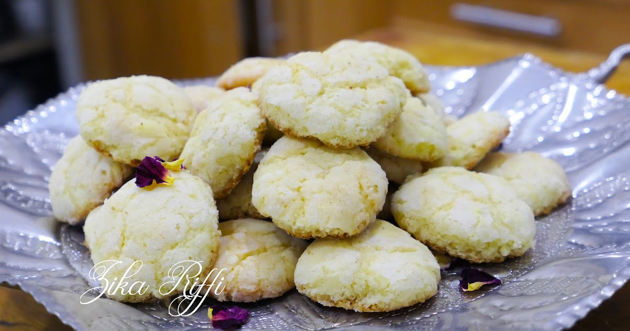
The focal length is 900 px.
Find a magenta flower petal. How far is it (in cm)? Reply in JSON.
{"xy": [476, 279], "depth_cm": 31.4}
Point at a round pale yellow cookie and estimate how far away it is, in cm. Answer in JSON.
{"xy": [331, 98], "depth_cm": 31.8}
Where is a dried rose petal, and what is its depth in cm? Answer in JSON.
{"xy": [151, 173], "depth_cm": 31.8}
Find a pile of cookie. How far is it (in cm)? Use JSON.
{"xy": [299, 180], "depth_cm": 31.2}
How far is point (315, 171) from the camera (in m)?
0.31
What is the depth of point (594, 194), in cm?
37.1
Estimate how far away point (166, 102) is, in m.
0.35
